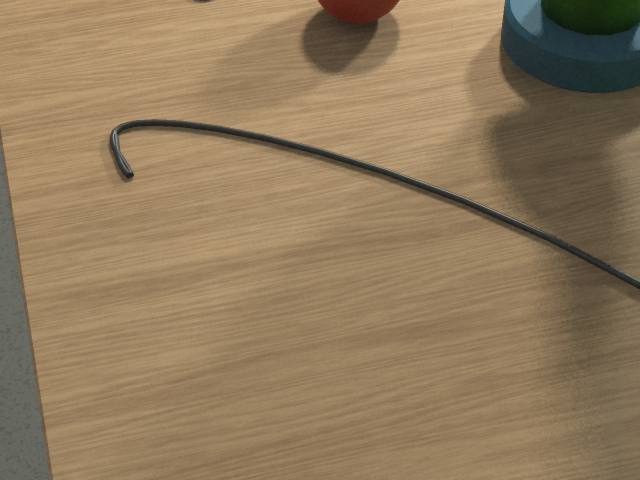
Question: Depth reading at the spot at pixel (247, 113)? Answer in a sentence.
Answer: Seen from the camera, the spot at pixel (247, 113) lies at a depth of 906mm.

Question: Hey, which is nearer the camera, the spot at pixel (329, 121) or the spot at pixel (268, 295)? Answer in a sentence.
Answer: Checking the spot at pixel (329, 121) against the spot at pixel (268, 295), the one with less depth is the spot at pixel (268, 295).

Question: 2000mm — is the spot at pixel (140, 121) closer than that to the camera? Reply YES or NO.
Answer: YES

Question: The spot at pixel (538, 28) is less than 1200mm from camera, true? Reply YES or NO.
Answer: YES

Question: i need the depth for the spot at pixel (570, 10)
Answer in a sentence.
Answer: The spot at pixel (570, 10) lies at roughly 910mm from the camera.

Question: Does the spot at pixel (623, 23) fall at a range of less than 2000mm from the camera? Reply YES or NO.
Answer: YES

